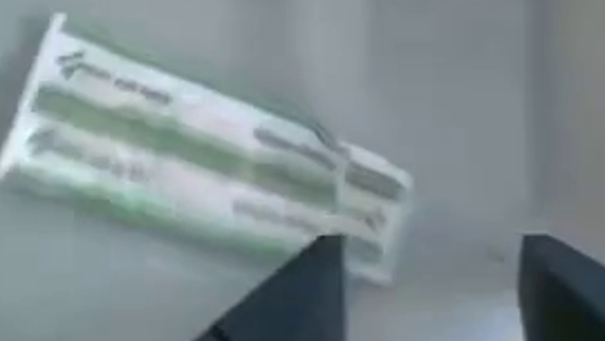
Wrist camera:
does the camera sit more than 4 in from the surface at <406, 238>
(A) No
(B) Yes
(B) Yes
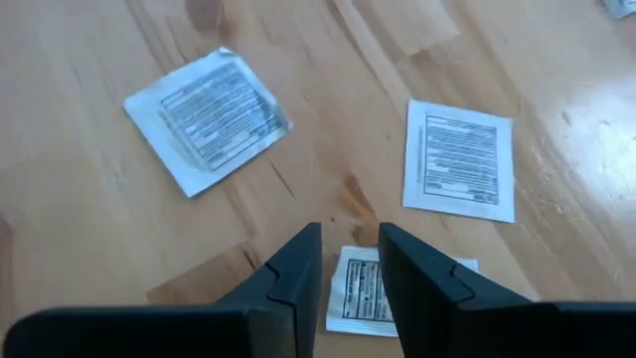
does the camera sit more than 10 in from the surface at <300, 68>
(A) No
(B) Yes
(A) No
